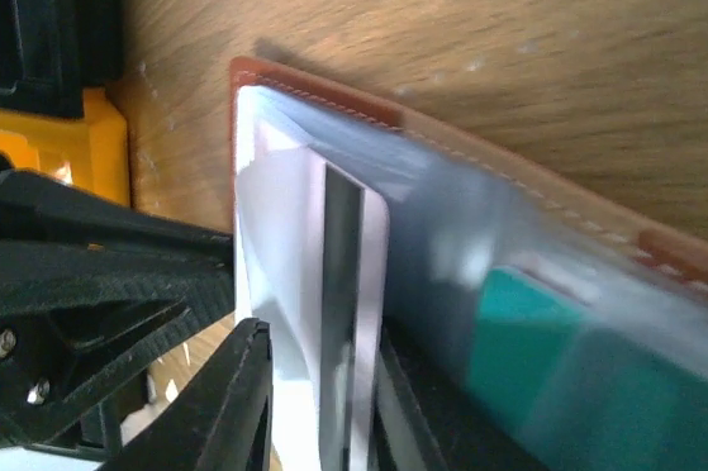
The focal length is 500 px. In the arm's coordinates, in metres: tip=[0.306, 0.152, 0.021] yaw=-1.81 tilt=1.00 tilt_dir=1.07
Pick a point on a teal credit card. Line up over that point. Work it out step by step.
Teal credit card: pixel (598, 405)
Where the gripper would land: (319, 344)
Gap right in the picture ≈ 0.046 m
Gap up in the picture ≈ 0.013 m (measured parallel to the ground, though from here the point appears below the landing spot)
Picture right, in the arm's axes = (cos(yaw), sin(yaw)) = (cos(-1.81), sin(-1.81)) = (-0.237, -0.972)
Picture up, in the arm's axes = (-sin(yaw), cos(yaw)) = (0.972, -0.237)
Move = gap right × picture right + gap up × picture up = 0.046 × (-0.237, -0.972) + 0.013 × (0.972, -0.237) = (0.002, -0.048) m
New position = tip + move = (0.306, 0.152) + (0.002, -0.048) = (0.308, 0.104) m
Length of the move = √(0.002² + (-0.048)²) = 0.048 m
Already lined up (within 0.02 m)? 0.048 ≥ 0.02, so no
